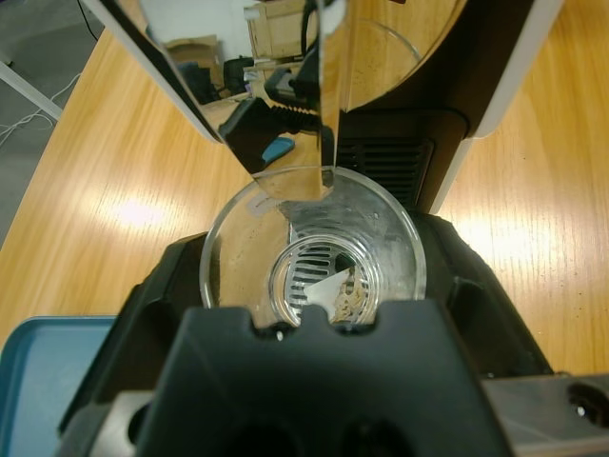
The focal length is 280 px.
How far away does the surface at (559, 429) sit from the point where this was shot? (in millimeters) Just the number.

43

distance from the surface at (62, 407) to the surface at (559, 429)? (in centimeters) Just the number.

30.3

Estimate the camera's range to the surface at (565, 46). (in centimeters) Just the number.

21.5

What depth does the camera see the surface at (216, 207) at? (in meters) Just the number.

0.242

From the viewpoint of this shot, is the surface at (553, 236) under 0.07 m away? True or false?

False

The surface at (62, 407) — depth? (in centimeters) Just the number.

21.3

